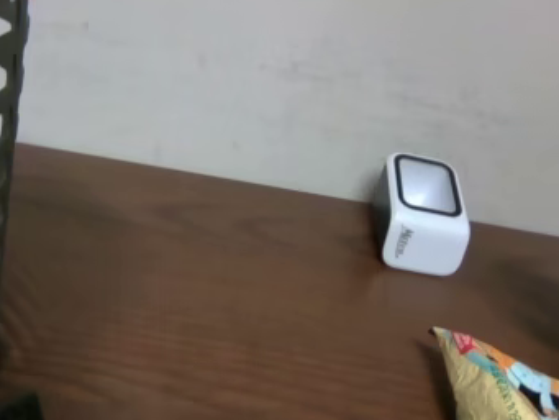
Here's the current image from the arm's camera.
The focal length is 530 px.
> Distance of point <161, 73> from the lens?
58.6 centimetres
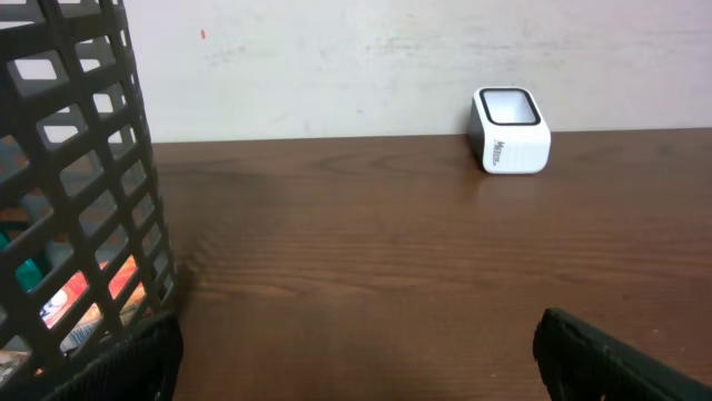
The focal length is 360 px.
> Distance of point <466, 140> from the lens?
58.3 centimetres
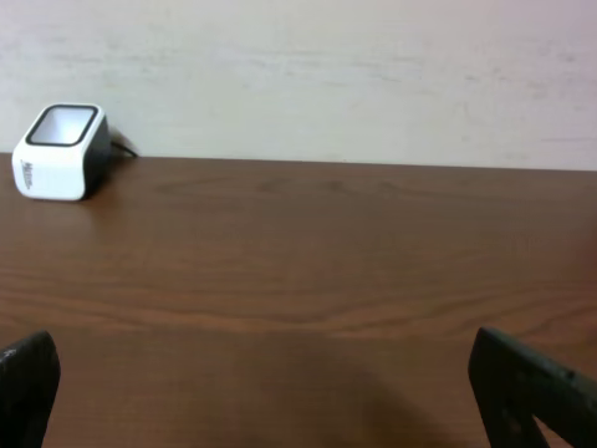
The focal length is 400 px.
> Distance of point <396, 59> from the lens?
54.0 centimetres
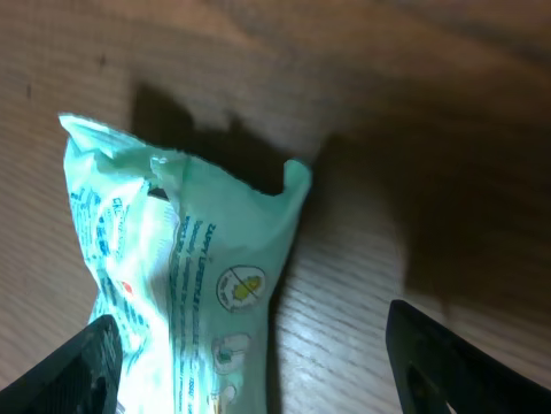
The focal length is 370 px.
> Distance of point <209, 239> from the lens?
9.4 centimetres
